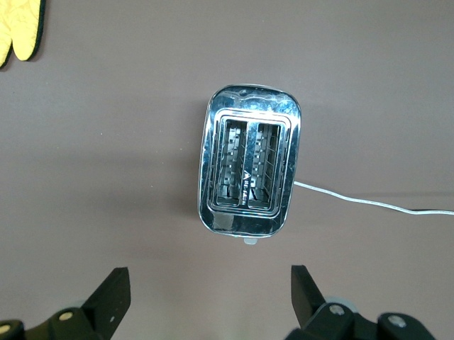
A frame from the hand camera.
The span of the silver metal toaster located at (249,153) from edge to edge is 16 cm.
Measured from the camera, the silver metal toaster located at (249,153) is 44 cm away.
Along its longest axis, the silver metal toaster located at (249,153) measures 25 cm.
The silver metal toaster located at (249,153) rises 18 cm from the work surface.
